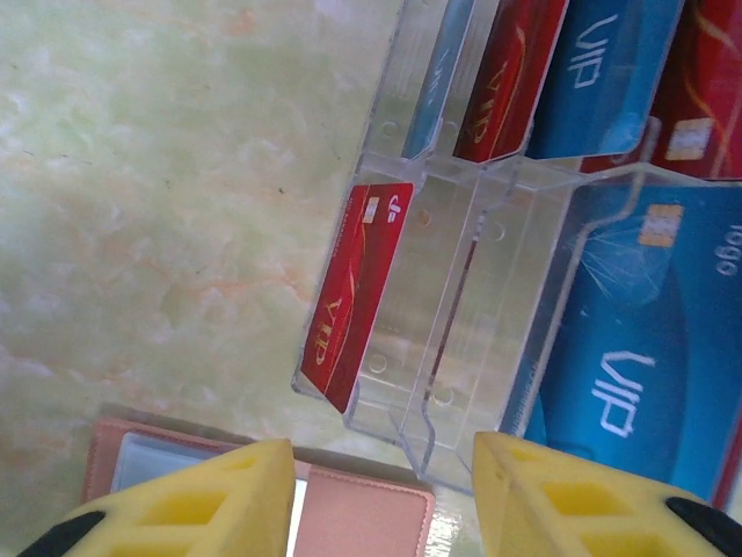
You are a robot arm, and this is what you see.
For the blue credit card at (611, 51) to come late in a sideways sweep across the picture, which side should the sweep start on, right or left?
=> left
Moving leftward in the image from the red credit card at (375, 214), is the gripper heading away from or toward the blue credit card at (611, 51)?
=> away from
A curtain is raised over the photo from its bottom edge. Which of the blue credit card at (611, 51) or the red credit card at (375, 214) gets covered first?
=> the red credit card
